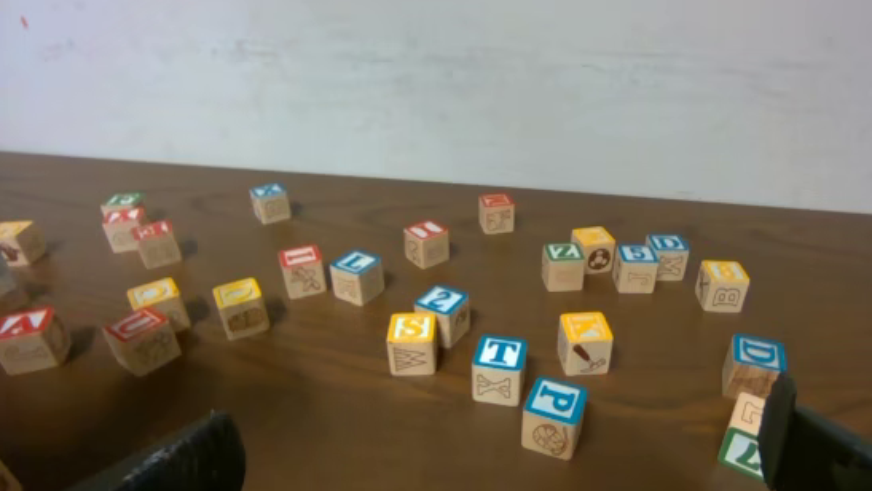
Operator: my fingertips and the paler cube at x=498, y=362: how far apart, in centimeters?
Robot: approx 22.0 centimetres
Operator: Along the gripper's pointing direction, would the yellow block at x=413, y=326 lie beyond a 9.6 centimetres advance?
Robot: Yep
Operator: What's the lateral misalignment of the yellow block at x=413, y=326 relative to the jaws, in centimeters?
Robot: Approximately 5.8 centimetres to the left.
